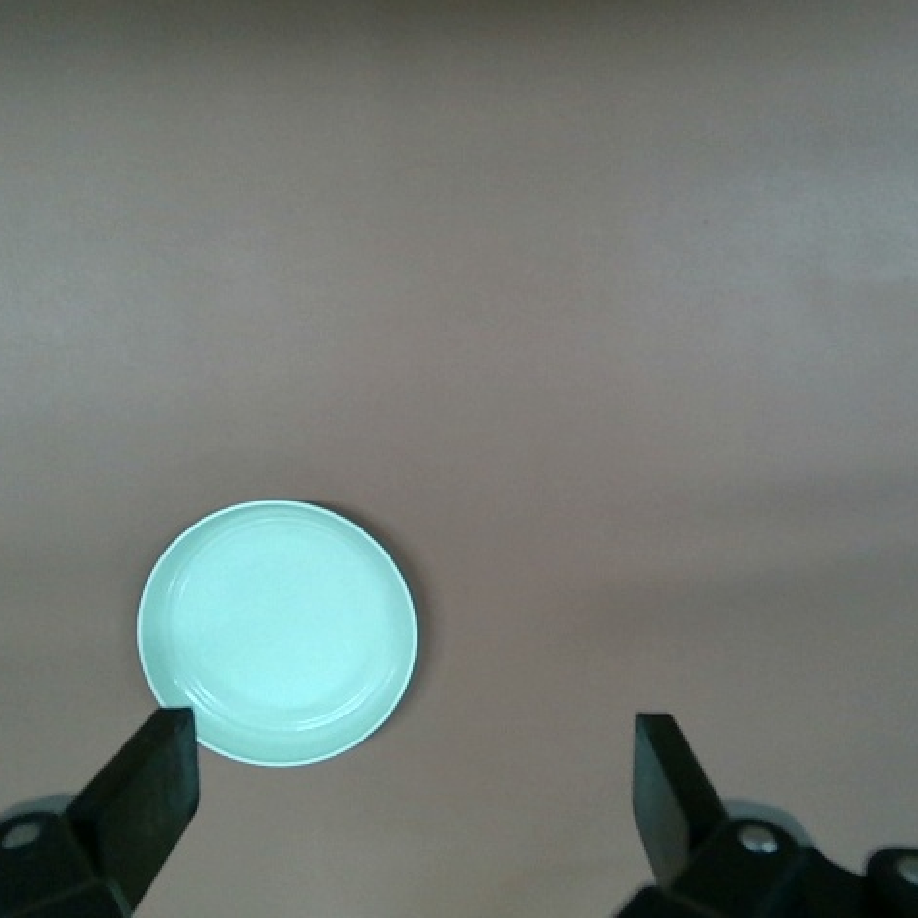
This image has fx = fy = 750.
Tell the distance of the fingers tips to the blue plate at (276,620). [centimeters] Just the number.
41.6
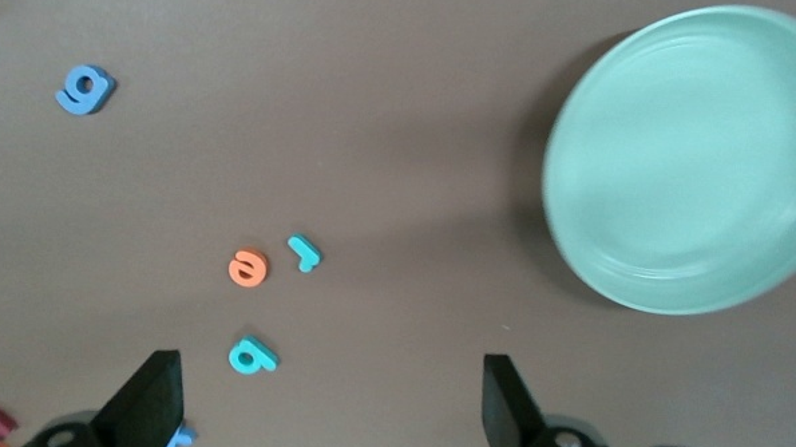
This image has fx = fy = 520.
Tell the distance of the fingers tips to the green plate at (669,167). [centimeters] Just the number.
28.5
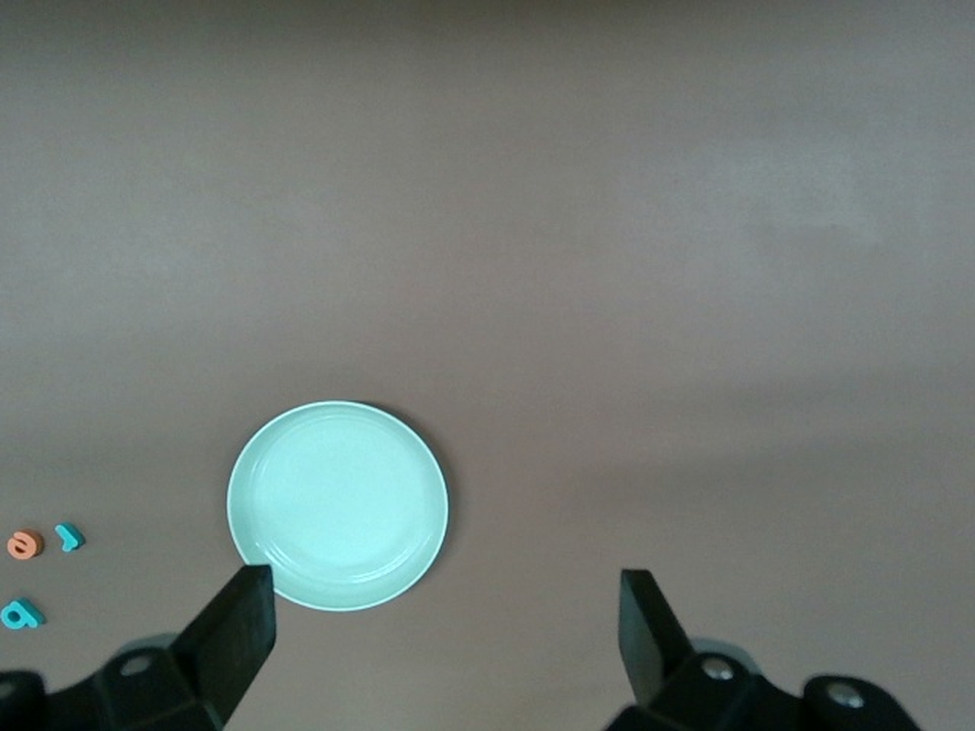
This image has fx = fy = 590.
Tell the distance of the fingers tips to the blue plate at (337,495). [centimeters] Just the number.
41.6
